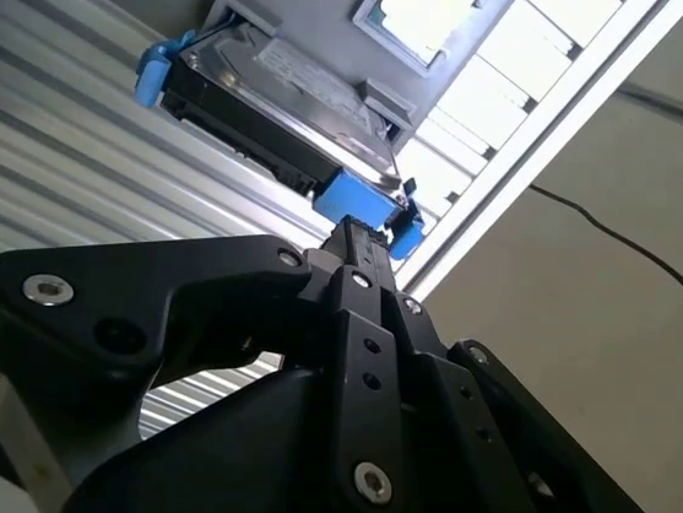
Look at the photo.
> Determine the distance from pixel (179,214) to pixel (155,314). (Unit: centimetres)
Around 30.6 centimeters, point to point.
> I'd like the distance from the camera to pixel (554,185). (Unit: centimetres)
Somewhere near 119.4 centimeters.
> From the camera, how far is pixel (155,314)? (Unit: centimetres)
That's 7.4 centimeters.
> What distance separates pixel (390,296) from the camera? (Unit: centimetres)
Close to 12.1 centimeters.
> From this vantage point, how far off is pixel (135,226)? (Unit: centimetres)
Somewhere near 36.7 centimeters.
